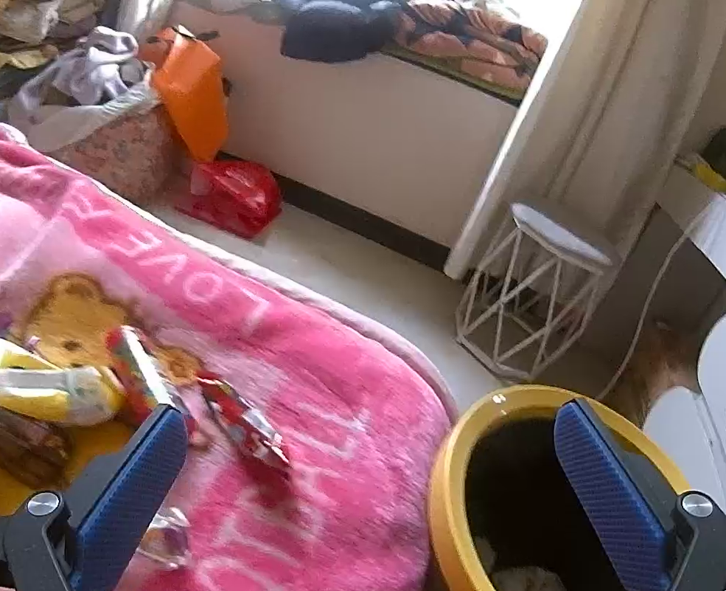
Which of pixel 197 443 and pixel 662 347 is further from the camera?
pixel 662 347

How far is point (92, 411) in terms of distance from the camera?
23.4cm

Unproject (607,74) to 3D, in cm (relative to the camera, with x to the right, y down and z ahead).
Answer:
(70.2, -63.1, 105.3)

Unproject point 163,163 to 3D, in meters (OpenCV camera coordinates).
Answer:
(-0.669, -0.441, 1.378)

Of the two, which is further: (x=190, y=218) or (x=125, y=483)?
(x=190, y=218)

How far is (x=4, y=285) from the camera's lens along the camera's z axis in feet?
0.907

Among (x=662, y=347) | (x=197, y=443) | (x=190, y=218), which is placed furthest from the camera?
(x=190, y=218)

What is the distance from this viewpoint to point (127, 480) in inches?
3.12

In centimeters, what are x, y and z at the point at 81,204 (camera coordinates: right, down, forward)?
(-27.3, -8.7, 37.4)

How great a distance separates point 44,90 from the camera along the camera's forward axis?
1.037m

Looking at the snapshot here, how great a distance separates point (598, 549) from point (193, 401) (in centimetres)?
40.7

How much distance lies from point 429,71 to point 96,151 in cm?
106.2

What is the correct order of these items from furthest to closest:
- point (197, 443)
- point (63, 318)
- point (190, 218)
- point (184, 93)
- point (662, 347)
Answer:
point (190, 218), point (184, 93), point (662, 347), point (63, 318), point (197, 443)

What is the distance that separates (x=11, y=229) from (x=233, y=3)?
1465 mm

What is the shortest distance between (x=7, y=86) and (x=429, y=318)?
5.299 ft

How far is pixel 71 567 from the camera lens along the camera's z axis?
0.185ft

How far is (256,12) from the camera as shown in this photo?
4.505 ft

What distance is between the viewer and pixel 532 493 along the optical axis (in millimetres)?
402

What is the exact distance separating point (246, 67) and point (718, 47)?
1605 mm

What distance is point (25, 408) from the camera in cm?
19.4

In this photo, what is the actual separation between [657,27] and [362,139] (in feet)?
3.428

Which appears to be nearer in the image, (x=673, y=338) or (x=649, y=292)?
(x=673, y=338)

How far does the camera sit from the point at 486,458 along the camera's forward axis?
354 mm
